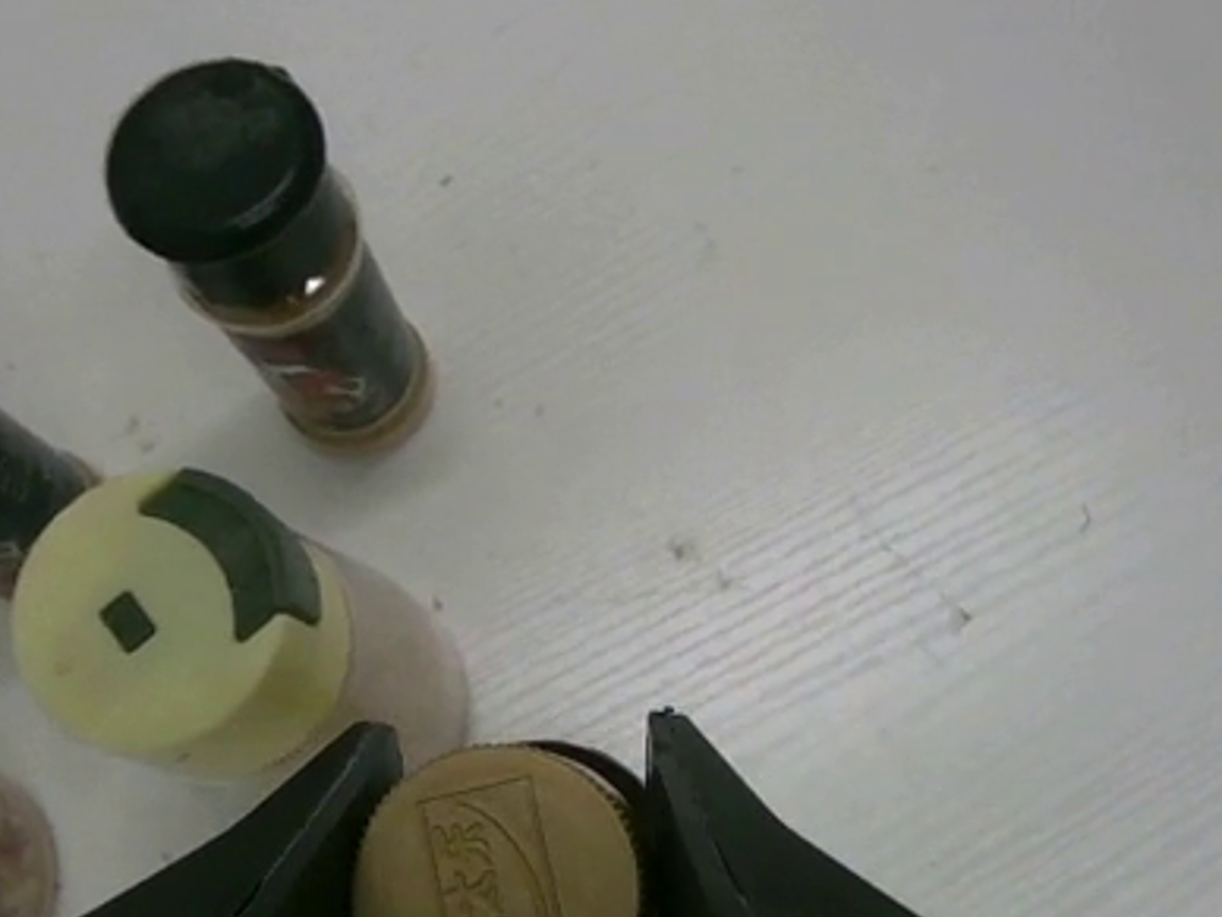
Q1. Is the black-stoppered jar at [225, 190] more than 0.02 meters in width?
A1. yep

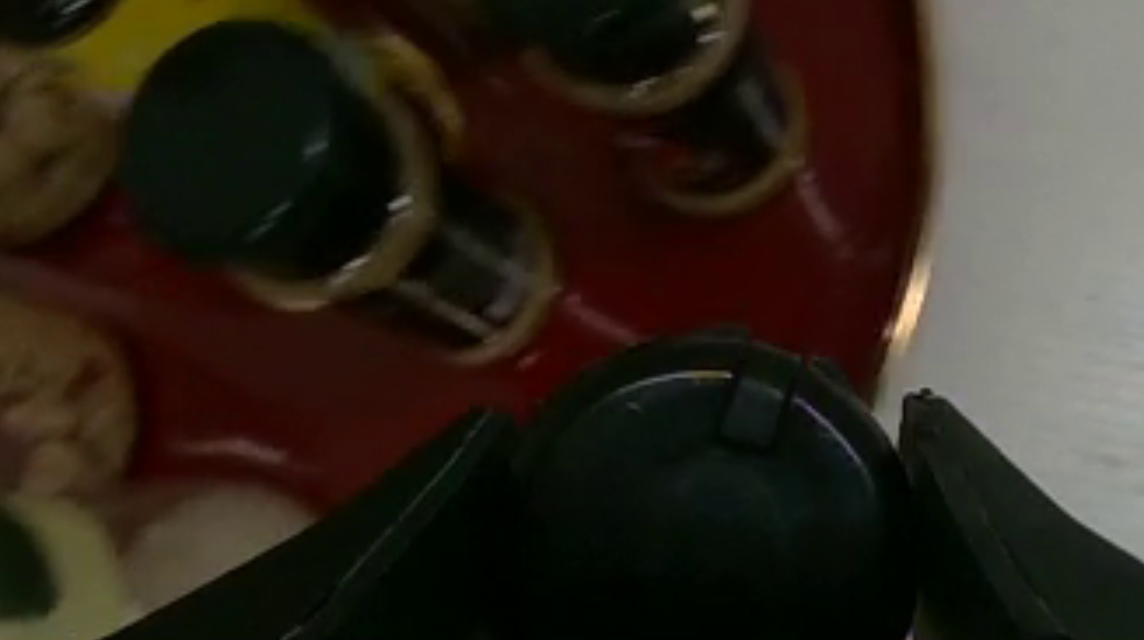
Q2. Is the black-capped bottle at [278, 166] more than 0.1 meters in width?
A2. nope

